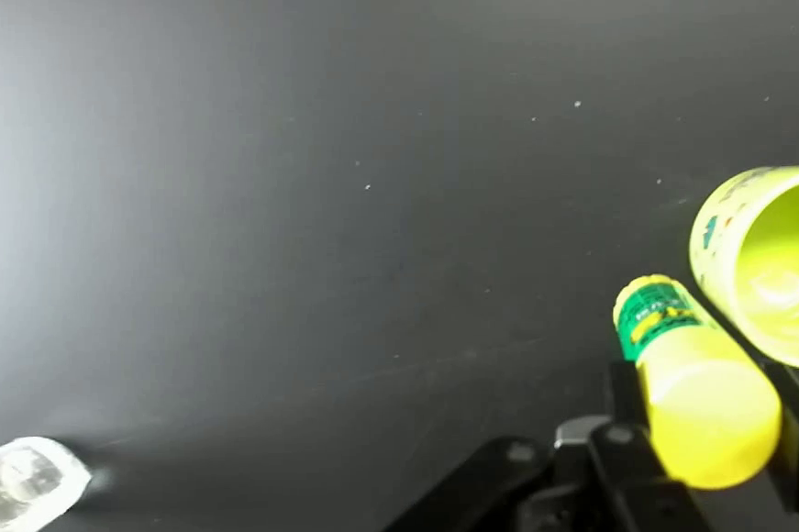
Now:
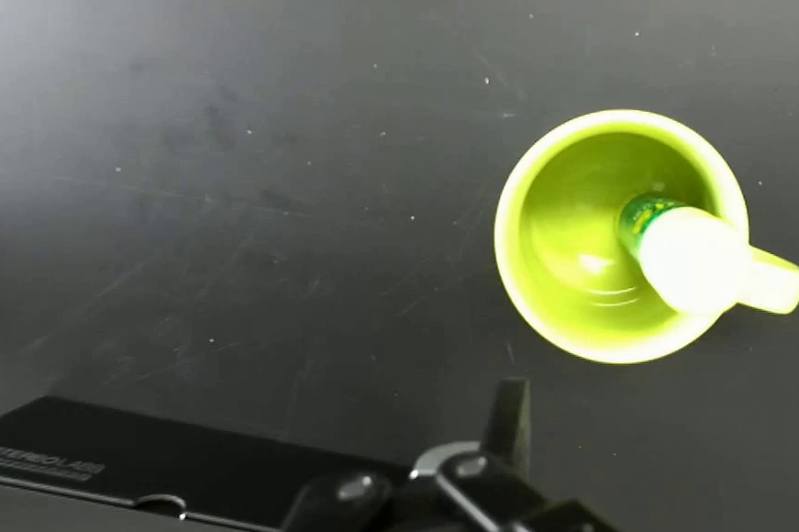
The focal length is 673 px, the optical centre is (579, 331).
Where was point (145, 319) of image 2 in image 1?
[447, 464]
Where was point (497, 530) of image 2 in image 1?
on the gripper
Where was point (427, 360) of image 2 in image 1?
hidden
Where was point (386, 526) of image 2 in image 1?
on the gripper
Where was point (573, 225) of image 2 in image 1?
[764, 266]
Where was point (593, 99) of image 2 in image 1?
[747, 162]
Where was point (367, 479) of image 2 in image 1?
on the gripper
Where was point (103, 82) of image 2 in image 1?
[368, 294]
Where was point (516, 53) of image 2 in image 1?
[675, 151]
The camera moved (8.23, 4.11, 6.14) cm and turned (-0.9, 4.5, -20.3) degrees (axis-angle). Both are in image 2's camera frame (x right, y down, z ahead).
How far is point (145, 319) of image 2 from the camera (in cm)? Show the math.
In image 1: (447, 464)
Lens distortion: small
Corrected for the turn = (447, 464) rotated by (0.9, -4.5, 20.3) degrees = (355, 392)
Shift in x = 355 - 145 = 210 px
Pixels from centre = 355 - 579 = -224 px
Depth = (focal length × move right - pixels from centre × move ahead) / shift = (673 × 8.23 - (-224) × 6.14) / 210 = (5538.79 - (-1375.36)) / 210 = 6914.15 / 210 = 32.9 cm
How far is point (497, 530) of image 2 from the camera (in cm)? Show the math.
In image 1: it moves with the camera, so can't triangulate
Depth by eye ≈ 9.6 cm
